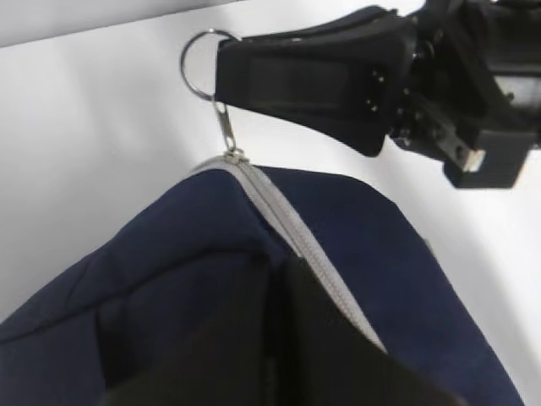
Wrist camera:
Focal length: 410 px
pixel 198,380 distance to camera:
60 mm
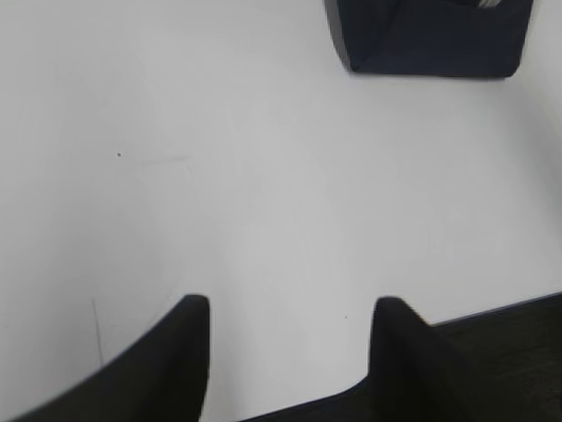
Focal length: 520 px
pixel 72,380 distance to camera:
309 mm
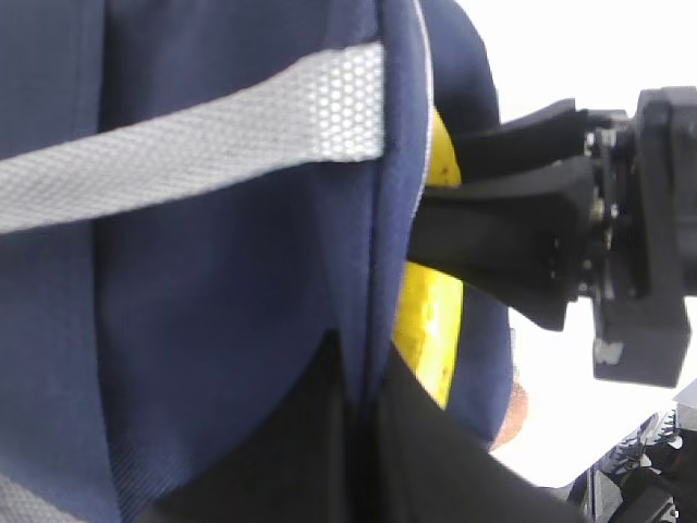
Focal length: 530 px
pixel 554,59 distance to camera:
419 mm
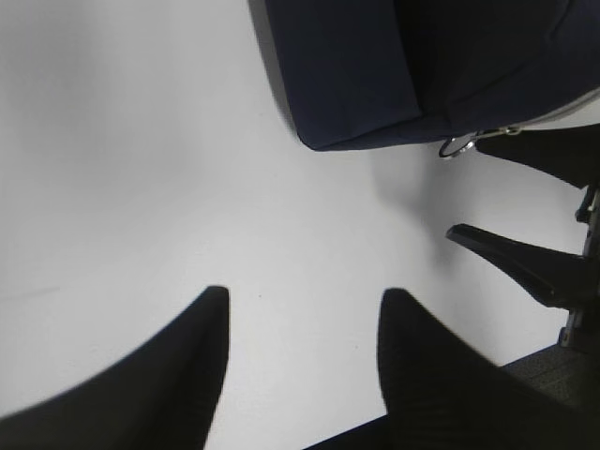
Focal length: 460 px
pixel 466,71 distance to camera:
160 mm
